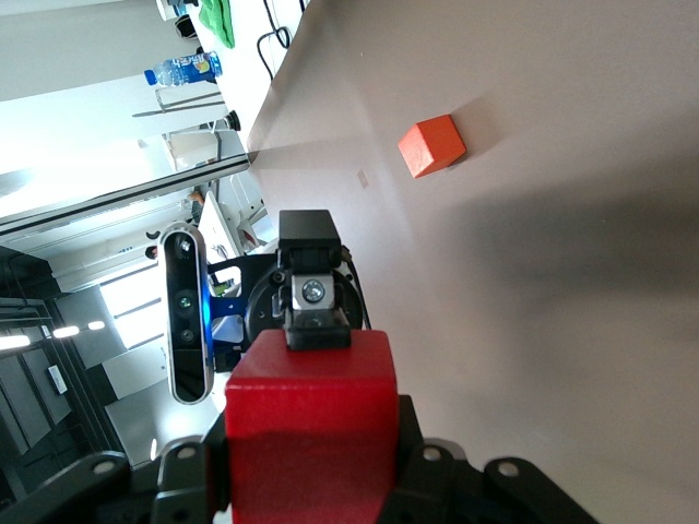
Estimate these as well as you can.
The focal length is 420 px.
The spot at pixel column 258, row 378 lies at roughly 12.3 centimeters from the camera.
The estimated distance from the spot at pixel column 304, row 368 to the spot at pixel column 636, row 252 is 34.3 centimeters.
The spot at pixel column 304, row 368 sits 13.1 centimeters from the camera.
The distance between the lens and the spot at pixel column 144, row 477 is 11.1 centimeters.
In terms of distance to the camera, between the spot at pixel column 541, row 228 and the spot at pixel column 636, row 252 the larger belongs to the spot at pixel column 541, row 228.
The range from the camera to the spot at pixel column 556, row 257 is 43.1 centimeters.
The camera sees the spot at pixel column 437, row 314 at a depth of 67.8 centimeters.
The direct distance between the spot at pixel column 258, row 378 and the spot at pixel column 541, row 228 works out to 38.9 centimeters.
